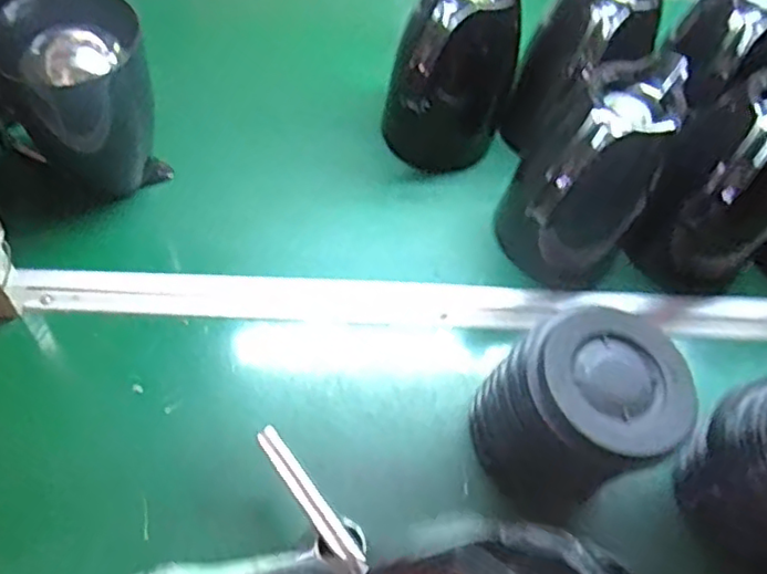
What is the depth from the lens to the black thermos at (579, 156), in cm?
63.3
